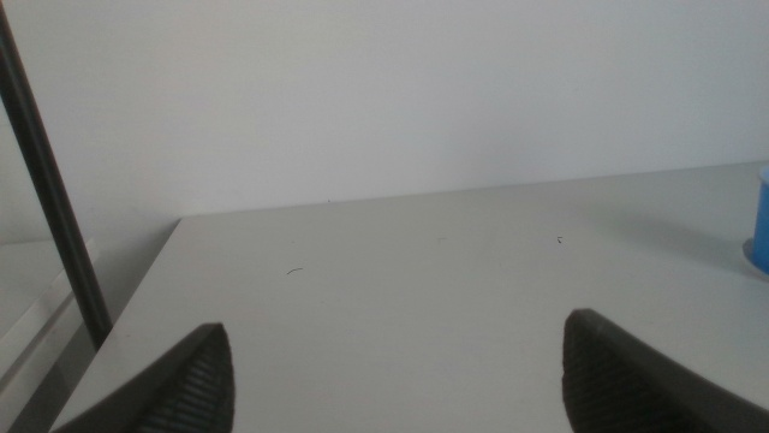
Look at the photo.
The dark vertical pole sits 37.4 centimeters from the camera.
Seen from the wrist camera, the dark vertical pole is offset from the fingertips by 25.0 centimeters left.
